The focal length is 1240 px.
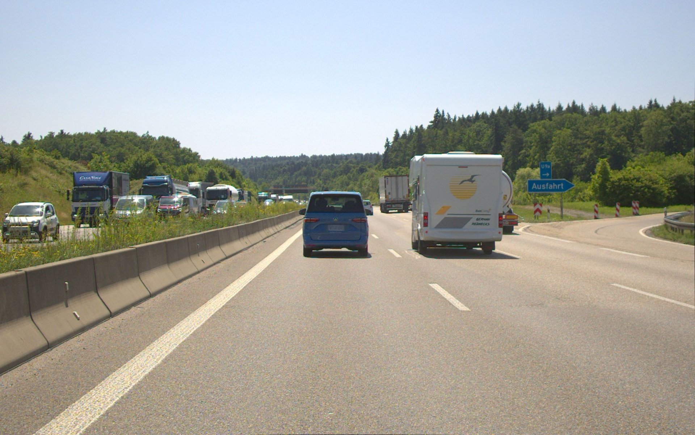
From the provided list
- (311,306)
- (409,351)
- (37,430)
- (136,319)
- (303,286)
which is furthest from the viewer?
(303,286)

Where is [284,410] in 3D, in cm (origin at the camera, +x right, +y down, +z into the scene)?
(-45, 144, 915)

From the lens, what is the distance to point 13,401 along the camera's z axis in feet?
31.2

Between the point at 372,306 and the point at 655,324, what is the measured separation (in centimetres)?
431

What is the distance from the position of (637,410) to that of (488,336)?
5.04 m

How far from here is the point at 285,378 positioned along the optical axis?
10.7 metres

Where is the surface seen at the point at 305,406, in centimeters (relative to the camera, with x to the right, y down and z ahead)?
(-30, 144, 934)

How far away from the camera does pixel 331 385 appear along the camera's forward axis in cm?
1044

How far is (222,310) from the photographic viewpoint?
17433 millimetres

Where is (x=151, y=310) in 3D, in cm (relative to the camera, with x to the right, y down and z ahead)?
(-271, 136, 1742)

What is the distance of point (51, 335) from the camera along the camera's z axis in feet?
41.6

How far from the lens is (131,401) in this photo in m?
9.61

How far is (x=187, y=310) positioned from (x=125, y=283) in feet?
3.20

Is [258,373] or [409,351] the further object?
[409,351]

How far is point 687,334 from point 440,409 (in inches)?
250

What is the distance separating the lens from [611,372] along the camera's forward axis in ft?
37.0

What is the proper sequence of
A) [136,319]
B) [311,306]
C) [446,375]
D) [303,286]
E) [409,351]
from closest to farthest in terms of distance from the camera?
1. [446,375]
2. [409,351]
3. [136,319]
4. [311,306]
5. [303,286]

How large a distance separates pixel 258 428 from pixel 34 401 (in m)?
2.07

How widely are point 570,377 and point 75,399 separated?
4235 mm

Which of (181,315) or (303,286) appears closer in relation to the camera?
(181,315)

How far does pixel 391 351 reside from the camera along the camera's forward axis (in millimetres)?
12804

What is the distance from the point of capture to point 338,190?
3434 cm

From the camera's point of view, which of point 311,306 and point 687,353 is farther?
point 311,306
